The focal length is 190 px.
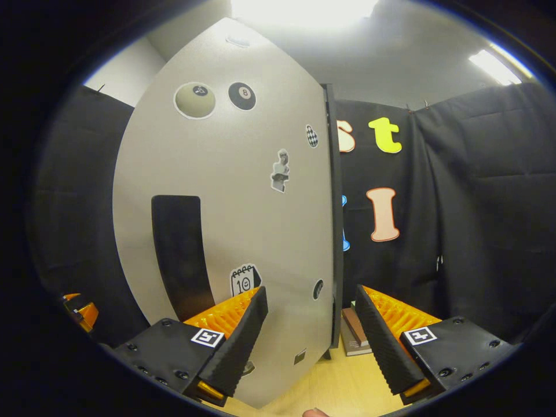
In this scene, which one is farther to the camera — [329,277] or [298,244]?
[329,277]

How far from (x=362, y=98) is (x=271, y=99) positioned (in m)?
1.03

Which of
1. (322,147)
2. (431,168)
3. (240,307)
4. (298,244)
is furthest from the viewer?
(431,168)

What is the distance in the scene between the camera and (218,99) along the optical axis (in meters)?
0.15

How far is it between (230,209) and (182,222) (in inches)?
1.93

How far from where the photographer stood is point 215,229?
0.490ft

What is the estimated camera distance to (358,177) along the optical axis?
80.1 cm

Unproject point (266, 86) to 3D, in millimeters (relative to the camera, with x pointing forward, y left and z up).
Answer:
(204, 25, 191)

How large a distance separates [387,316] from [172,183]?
178 millimetres

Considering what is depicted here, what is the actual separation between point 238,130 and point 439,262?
39.48 inches

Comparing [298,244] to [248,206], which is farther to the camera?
[298,244]

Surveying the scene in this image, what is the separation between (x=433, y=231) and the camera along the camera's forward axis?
663mm

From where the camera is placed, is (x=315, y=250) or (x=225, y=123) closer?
(x=225, y=123)

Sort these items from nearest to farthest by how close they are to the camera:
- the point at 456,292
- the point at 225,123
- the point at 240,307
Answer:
1. the point at 240,307
2. the point at 225,123
3. the point at 456,292

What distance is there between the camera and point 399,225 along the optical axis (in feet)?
2.49

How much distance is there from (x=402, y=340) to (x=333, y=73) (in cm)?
146.7

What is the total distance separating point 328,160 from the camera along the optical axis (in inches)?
13.92

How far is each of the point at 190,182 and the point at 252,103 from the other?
131 millimetres

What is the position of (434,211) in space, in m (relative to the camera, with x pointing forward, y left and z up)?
(0.673, -0.762, -0.013)

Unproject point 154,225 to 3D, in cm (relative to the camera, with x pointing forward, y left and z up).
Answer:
(10.8, 8.7, -1.2)

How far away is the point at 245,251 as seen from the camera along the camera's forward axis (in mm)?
176

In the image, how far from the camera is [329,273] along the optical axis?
0.34 meters

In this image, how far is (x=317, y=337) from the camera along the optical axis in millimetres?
288
